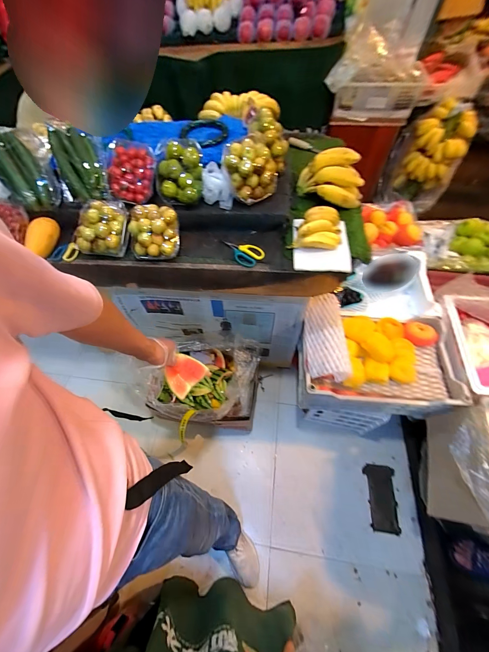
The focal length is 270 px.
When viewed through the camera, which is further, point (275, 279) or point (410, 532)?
point (410, 532)

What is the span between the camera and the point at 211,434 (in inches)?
52.55

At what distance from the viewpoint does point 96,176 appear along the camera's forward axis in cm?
76.2

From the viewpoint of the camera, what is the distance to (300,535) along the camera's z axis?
3.656 feet

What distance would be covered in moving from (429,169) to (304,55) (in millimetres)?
1052

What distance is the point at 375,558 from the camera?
1089 mm

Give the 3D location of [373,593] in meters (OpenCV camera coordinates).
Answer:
(0.484, 1.020, 1.021)

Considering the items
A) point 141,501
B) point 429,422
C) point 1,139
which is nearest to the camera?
point 141,501

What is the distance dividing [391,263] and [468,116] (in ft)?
3.88

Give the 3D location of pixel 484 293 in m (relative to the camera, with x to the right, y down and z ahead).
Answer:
(0.976, -0.127, 1.178)

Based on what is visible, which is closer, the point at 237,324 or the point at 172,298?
the point at 172,298

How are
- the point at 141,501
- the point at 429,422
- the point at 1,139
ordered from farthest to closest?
the point at 429,422 > the point at 1,139 > the point at 141,501

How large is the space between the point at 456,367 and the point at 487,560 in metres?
0.69

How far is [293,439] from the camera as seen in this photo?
52.07 inches

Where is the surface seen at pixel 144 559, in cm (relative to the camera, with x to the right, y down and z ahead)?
(-17.3, 40.3, 44.0)

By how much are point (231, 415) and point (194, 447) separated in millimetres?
252

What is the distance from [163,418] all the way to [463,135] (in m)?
2.47

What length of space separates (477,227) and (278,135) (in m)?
1.28

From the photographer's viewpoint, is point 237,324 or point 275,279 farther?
point 237,324

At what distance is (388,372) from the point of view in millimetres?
996

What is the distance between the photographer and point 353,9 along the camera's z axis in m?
1.42

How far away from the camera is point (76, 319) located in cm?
28.4

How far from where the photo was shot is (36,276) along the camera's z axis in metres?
0.21
